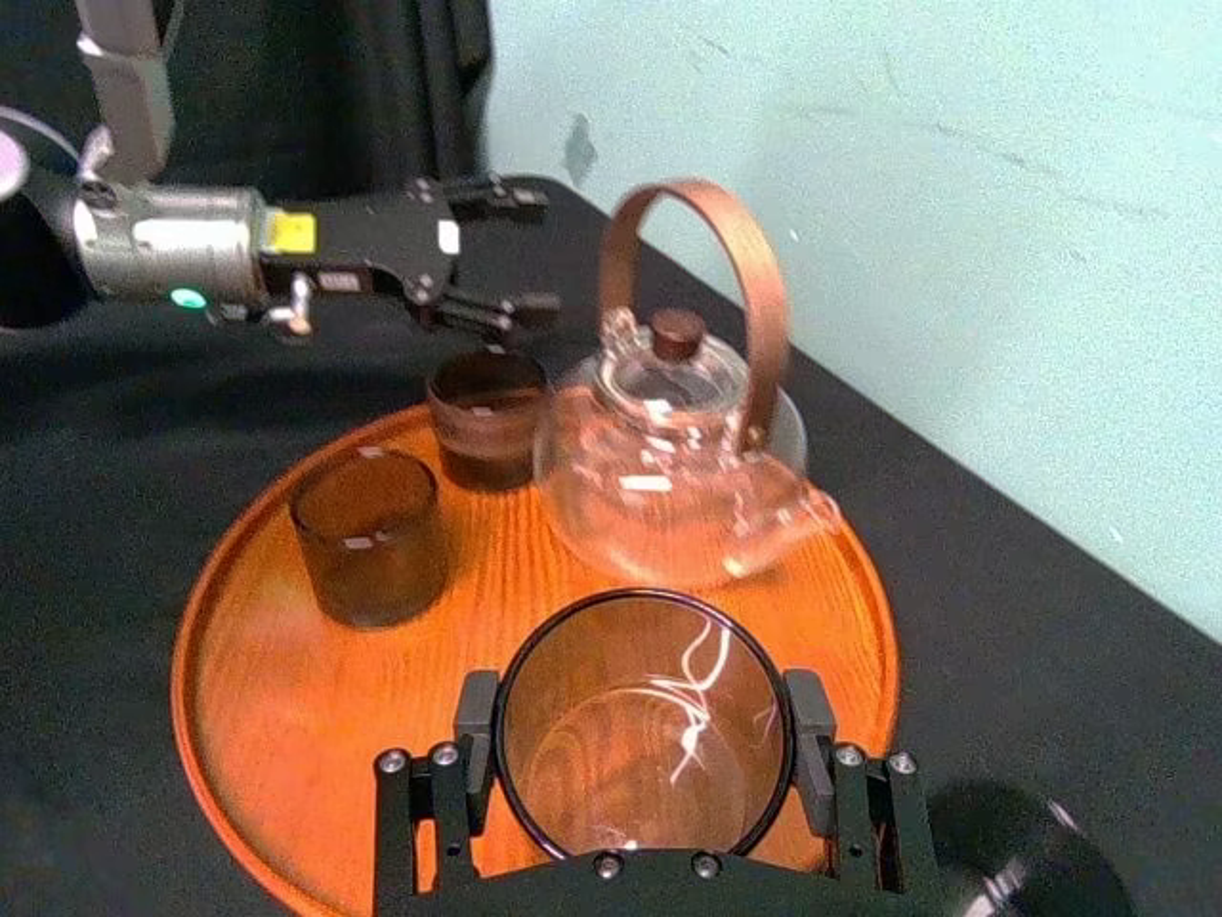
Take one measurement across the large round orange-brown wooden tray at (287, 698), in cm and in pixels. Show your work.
Real size: about 21.0 cm
Edge pixels: (215, 828), (475, 494)
Size in pixels = sqrt((475 - 215)^2 + (828 - 494)^2) = 423 px
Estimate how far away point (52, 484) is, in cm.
43.7
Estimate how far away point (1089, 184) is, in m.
0.372
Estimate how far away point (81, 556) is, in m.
0.393
